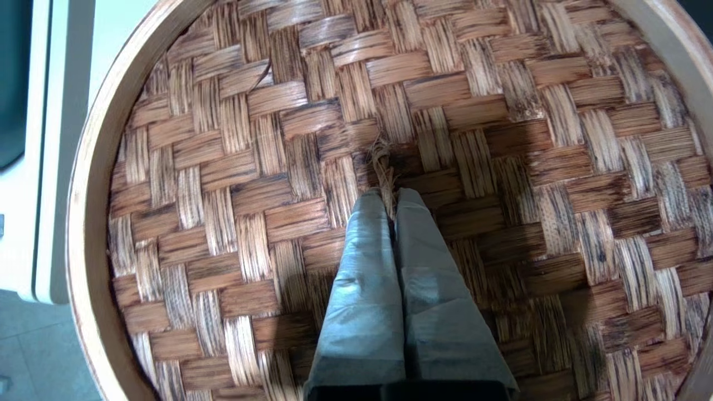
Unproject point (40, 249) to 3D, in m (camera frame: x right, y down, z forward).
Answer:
(-0.305, 0.043, 0.340)

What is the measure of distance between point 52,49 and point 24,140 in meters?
0.089

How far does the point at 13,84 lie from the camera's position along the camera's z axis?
1.061ft

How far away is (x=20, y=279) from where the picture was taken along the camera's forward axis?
1.139 ft

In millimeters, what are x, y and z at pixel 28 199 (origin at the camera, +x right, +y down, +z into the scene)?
(-312, -5, 335)

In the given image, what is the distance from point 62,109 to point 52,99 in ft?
0.037

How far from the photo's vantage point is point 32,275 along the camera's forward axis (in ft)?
1.115

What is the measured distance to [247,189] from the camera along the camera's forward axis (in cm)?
16.1

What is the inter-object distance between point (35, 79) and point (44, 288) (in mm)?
196

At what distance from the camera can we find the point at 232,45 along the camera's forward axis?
16.7 centimetres

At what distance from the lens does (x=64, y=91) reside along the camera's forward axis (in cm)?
33.1

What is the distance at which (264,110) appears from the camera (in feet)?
0.534

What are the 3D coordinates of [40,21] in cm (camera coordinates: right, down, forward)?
(-28.9, -16.6, 32.2)

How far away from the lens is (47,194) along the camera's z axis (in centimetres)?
33.5

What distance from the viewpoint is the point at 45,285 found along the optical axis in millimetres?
343
